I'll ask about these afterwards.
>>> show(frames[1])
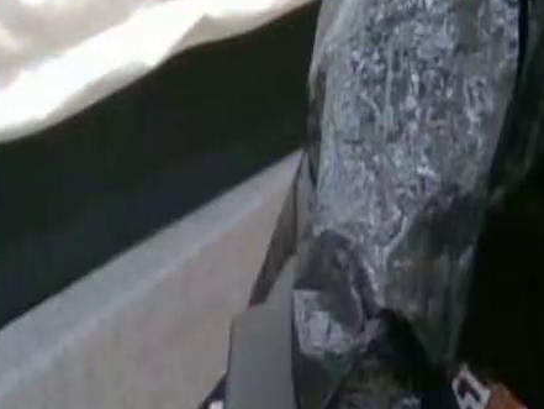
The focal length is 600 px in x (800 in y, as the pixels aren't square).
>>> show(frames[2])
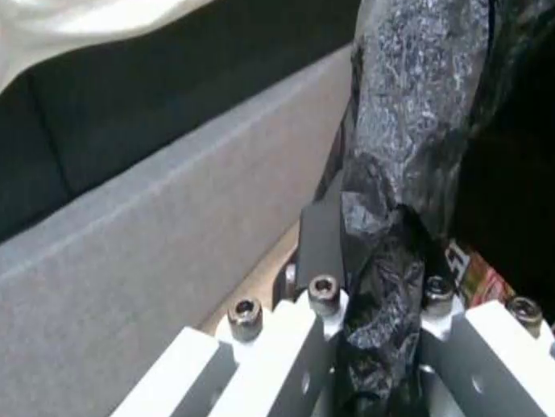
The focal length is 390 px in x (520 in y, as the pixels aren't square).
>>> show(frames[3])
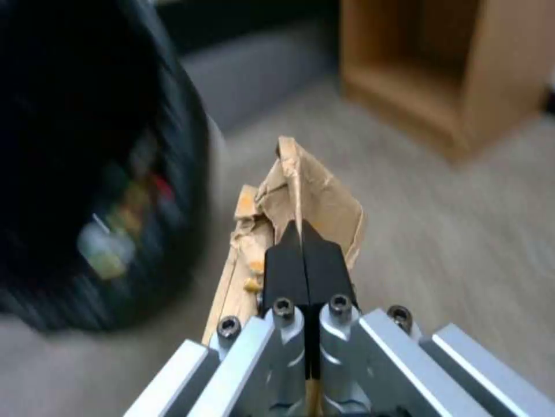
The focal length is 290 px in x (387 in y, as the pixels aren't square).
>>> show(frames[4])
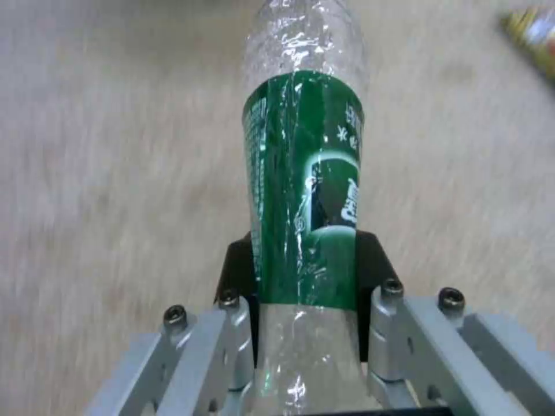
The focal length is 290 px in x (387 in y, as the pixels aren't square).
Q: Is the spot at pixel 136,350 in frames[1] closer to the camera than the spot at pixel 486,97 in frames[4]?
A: No
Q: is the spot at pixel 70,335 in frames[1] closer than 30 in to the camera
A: Yes
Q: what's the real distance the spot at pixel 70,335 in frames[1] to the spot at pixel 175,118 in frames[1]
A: ~6.1 in
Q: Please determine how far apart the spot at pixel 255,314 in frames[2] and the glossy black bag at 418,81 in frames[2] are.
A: ~2.4 in
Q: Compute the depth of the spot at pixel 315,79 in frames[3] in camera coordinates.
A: ~38.0 in
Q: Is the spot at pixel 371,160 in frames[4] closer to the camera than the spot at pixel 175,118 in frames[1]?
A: Yes
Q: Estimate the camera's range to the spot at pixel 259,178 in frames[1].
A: ~23.6 in
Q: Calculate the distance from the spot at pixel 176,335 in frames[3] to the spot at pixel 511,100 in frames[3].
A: ~30.2 in
